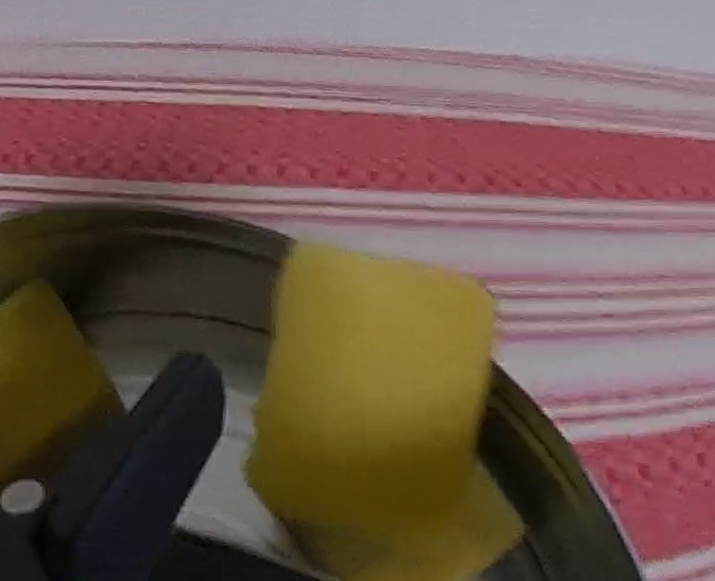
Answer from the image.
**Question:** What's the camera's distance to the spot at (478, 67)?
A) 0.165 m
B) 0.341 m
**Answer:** B)

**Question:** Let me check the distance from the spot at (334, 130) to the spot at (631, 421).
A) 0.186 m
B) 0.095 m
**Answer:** A)

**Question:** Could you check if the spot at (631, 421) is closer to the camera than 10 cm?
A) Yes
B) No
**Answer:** B)

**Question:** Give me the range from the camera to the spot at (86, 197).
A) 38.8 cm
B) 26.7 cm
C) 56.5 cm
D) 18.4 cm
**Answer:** B)

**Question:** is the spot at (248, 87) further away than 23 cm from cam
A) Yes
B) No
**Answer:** A)

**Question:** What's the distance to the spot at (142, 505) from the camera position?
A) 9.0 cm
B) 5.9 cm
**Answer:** A)

